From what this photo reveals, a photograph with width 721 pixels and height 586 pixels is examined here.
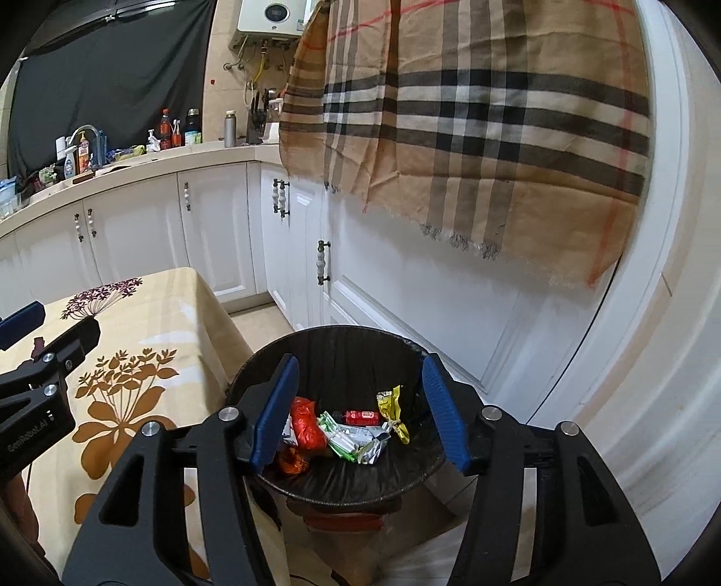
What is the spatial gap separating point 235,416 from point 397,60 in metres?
0.410

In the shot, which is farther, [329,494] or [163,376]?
[329,494]

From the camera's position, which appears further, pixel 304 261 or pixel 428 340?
pixel 304 261

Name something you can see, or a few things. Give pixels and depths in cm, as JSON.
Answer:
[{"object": "black-lined bin", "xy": [408, 344], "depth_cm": 38.7}, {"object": "white cabinet doors", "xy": [450, 324], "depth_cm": 40.8}]

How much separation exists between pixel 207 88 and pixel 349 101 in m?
1.366

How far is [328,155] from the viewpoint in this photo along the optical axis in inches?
18.47

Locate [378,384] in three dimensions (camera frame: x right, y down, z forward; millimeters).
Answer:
(25, 143, 407)

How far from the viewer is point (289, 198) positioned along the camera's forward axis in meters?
0.813

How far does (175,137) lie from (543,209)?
1.739m

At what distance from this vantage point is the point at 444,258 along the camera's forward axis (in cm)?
38.6

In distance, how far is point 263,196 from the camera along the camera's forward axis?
104.1 centimetres

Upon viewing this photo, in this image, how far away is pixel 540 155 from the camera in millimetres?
197

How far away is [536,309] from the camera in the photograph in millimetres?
283

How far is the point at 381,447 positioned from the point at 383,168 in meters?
0.387

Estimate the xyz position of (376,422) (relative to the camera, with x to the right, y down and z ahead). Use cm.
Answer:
(2.2, 19.7, 38.3)

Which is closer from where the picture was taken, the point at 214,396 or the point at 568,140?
the point at 568,140

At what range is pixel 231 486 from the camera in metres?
0.047

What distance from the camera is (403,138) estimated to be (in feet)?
1.047
